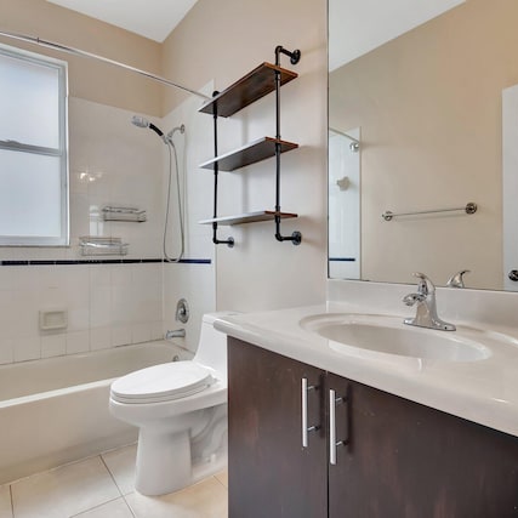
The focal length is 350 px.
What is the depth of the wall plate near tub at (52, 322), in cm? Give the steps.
Endpoints: (39, 320), (68, 320)
Actual size ≈ 18.6 cm
Size in the image = 68 - 39 = 29 px
Distance = focal length × actual size / size in the image = 350 × 18.6 / 29 = 224.5 cm
